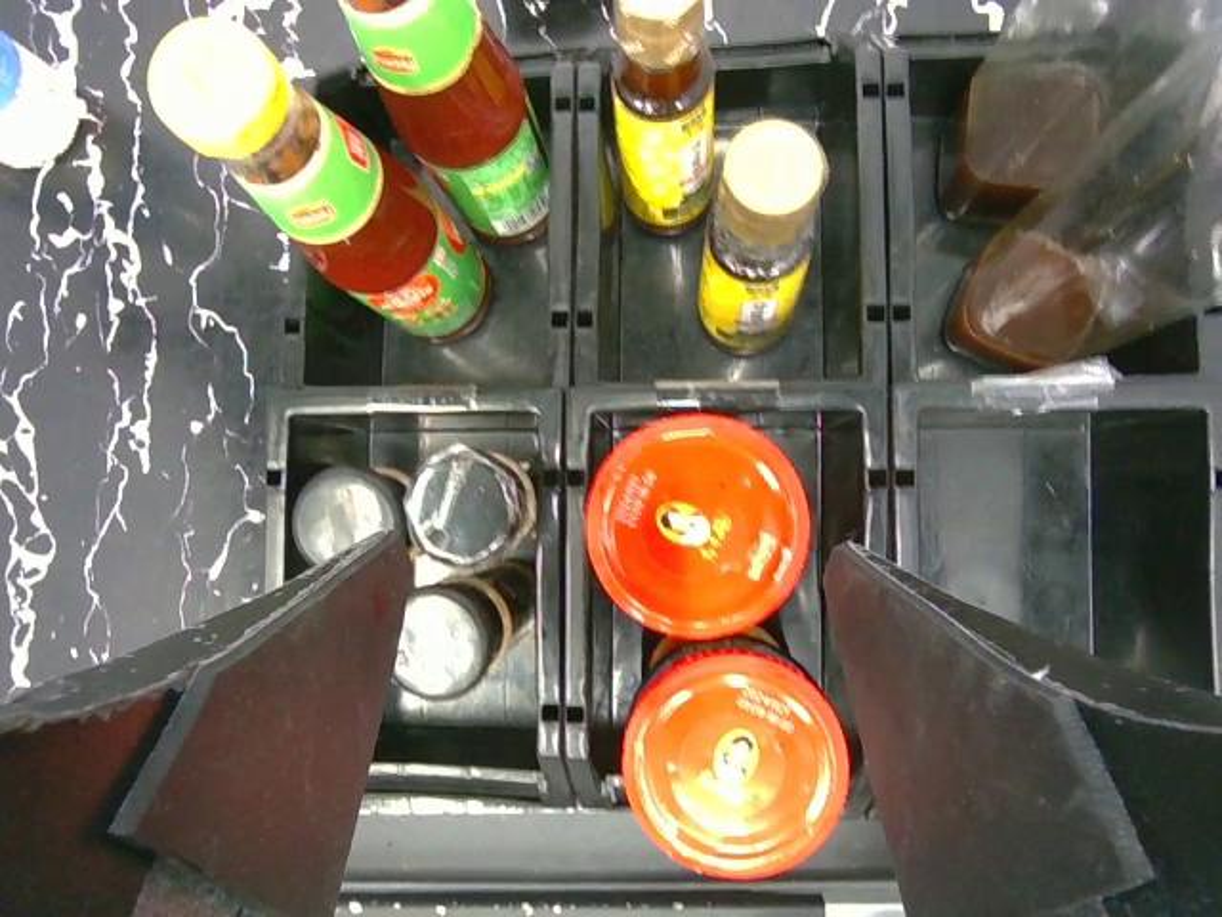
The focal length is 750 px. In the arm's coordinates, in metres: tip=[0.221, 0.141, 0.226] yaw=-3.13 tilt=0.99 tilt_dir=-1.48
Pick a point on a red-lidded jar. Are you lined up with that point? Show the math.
Red-lidded jar: at (736, 749)
Going straight down, the gripper lands at: (644, 560)
Offset right in the picture ~ 0.025 m
Offset up in the picture ~ -0.054 m
Picture right, in the arm's axes = (cos(yaw), sin(yaw)) = (cos(-3.13), sin(-3.13)) = (-1.000, -0.012)
Picture up, in the arm's axes = (-sin(yaw), cos(yaw)) = (0.012, -1.000)
Move = offset right * picture right + offset up * picture up = 0.025 * (-1.000, -0.012) + (-0.054) * (0.012, -1.000) = (-0.026, 0.054) m
New position = tip + move = (0.221, 0.141) + (-0.026, 0.054) = (0.195, 0.195) m
Distance to move = sqrt((-0.026)**2 + 0.054**2) = 0.060 m
Lined up (within 0.02 m)? 0.060 >= 0.02, so no
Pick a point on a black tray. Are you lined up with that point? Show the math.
Black tray: at (482, 744)
Going straight down, the gripper lands at: (644, 560)
Offset right in the picture ~ -0.088 m
Offset up in the picture ~ -0.085 m
Picture right, in the arm's axes = (cos(yaw), sin(yaw)) = (cos(-3.13), sin(-3.13)) = (-1.000, -0.012)
Picture up, in the arm's axes = (-sin(yaw), cos(yaw)) = (0.012, -1.000)
Move = offset right * picture right + offset up * picture up = -0.088 * (-1.000, -0.012) + (-0.085) * (0.012, -1.000) = (0.087, 0.086) m
New position = tip + move = (0.221, 0.141) + (0.087, 0.086) = (0.308, 0.227) m
Distance to move = sqrt(0.087**2 + 0.086**2) = 0.122 m
Lined up (within 0.02 m)? 0.122 >= 0.02, so no
